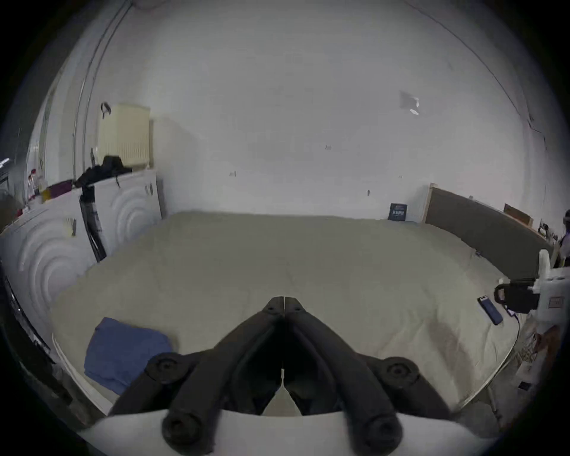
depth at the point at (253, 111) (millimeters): 935
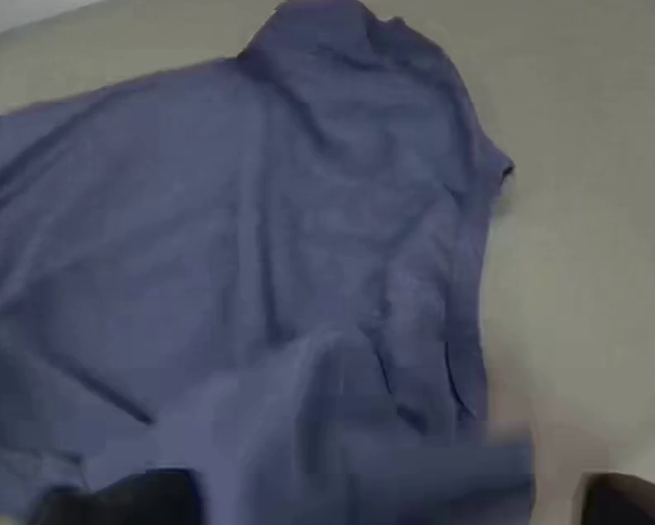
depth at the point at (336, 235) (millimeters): 303
